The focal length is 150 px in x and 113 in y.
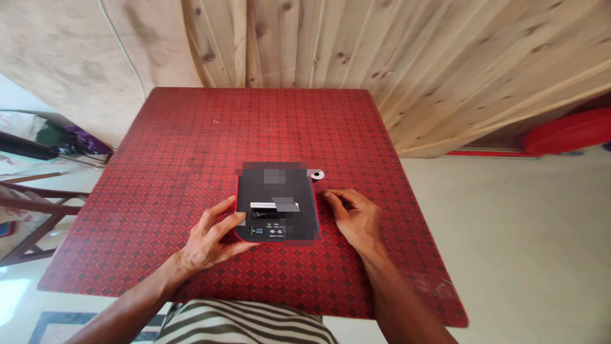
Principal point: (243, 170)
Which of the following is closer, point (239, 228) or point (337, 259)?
point (239, 228)

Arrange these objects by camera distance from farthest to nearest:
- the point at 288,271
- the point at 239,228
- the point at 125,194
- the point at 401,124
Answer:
the point at 401,124, the point at 125,194, the point at 288,271, the point at 239,228

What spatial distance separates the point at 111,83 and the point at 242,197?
880 millimetres

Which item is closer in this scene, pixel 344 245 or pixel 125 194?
pixel 344 245

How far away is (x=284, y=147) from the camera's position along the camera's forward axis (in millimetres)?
398

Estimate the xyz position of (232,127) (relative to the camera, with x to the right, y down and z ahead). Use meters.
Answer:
(-0.031, -0.160, 0.433)

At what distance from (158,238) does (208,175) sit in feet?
0.63

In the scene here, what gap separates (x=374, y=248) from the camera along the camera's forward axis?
24.6 cm

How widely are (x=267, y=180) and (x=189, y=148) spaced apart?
0.849ft

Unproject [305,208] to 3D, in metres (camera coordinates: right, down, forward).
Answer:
(0.091, 0.073, 0.222)

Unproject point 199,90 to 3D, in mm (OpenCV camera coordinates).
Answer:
(-144, -353, 509)

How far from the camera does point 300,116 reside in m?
0.45

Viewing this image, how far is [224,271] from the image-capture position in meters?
0.28

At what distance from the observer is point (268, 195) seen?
24.2cm

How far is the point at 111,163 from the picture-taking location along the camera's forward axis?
393 millimetres

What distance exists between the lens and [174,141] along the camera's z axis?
0.42 metres

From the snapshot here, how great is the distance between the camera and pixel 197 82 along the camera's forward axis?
617mm

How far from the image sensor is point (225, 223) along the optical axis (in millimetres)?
206

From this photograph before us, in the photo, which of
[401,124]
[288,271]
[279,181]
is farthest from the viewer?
[401,124]

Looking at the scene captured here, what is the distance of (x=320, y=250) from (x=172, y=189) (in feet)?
1.13

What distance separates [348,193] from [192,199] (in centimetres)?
31.6

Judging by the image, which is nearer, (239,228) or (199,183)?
(239,228)

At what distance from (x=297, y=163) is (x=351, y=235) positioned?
7.36 inches
